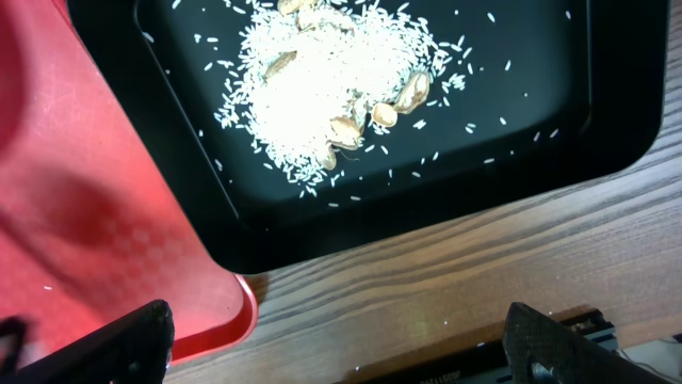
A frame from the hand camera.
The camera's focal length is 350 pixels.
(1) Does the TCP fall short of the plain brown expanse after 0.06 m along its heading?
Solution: Yes
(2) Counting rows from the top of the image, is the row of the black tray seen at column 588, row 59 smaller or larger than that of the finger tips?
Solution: The row number is smaller for the black tray seen at column 588, row 59.
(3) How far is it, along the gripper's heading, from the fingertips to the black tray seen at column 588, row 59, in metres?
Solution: Approx. 0.146 m.
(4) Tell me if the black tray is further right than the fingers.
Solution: Yes
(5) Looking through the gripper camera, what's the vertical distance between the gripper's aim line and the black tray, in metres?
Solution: Looks like 0.058 m up.
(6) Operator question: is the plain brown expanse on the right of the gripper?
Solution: Yes
